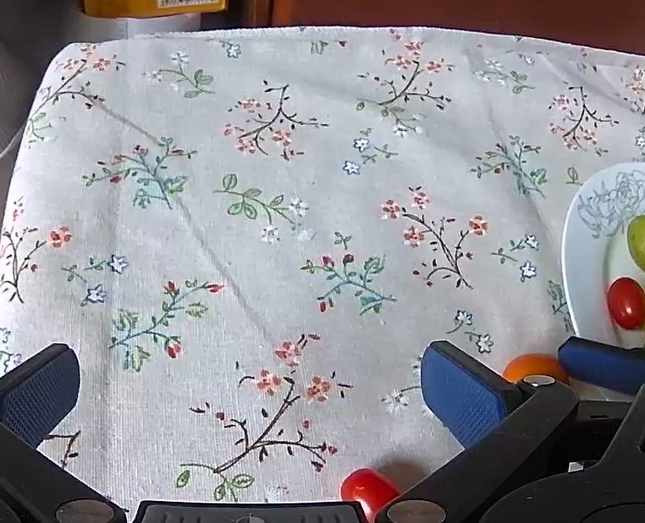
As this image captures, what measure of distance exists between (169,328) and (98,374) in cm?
3.6

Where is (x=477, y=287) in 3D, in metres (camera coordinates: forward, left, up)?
(0.264, -0.074, -0.013)

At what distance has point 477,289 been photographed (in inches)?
10.36

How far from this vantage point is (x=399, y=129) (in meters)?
0.31

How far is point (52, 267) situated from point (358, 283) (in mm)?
137

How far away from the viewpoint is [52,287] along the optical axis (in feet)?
0.74

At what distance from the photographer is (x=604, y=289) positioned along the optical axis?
263 mm

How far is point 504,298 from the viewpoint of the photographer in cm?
26.2

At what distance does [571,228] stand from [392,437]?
0.14 meters

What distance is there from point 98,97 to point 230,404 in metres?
0.18

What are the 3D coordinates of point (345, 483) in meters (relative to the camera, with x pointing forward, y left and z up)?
(0.197, -0.010, -0.081)

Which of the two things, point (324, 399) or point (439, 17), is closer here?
point (324, 399)

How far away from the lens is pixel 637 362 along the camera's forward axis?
189mm

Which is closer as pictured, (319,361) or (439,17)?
(319,361)

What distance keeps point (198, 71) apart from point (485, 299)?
0.20m

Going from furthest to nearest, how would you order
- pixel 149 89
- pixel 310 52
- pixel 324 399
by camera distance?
pixel 310 52, pixel 149 89, pixel 324 399

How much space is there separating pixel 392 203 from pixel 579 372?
12.4 cm

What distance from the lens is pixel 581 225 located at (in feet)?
0.91

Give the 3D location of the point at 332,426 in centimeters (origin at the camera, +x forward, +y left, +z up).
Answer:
(21.8, -0.5, -6.6)

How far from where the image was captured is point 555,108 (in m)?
0.34

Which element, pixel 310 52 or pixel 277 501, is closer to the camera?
pixel 277 501

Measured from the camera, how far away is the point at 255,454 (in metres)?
0.21

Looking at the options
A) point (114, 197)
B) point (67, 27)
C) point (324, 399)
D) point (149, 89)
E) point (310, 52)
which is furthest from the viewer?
point (67, 27)
